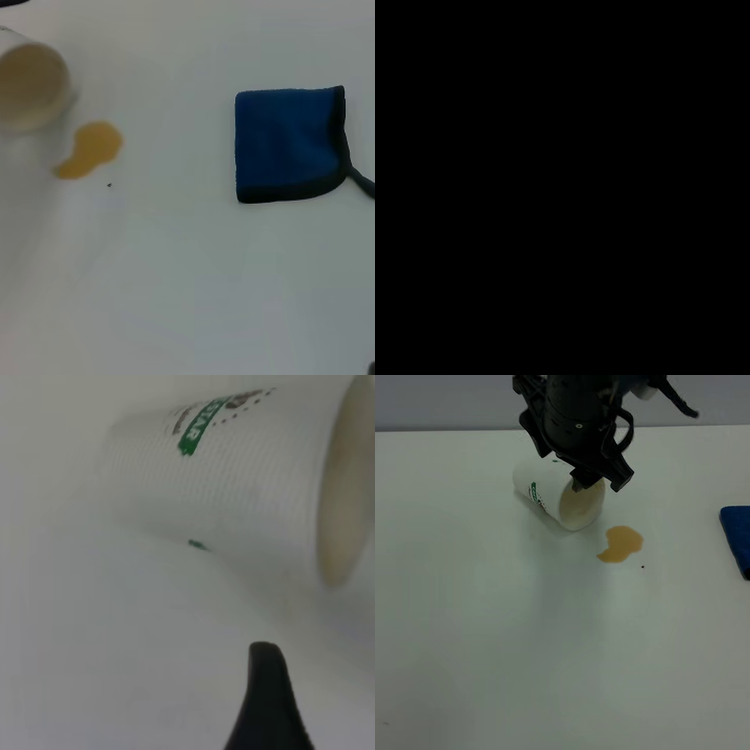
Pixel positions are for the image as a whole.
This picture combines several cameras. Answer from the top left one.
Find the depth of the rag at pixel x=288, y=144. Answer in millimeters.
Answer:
596 mm
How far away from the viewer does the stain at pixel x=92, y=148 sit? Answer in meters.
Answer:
0.620 m
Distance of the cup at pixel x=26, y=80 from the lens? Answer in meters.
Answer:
0.632 m
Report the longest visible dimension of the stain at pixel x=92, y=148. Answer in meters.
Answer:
0.068 m
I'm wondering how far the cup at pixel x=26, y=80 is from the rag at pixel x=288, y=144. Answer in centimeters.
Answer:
26.6 cm
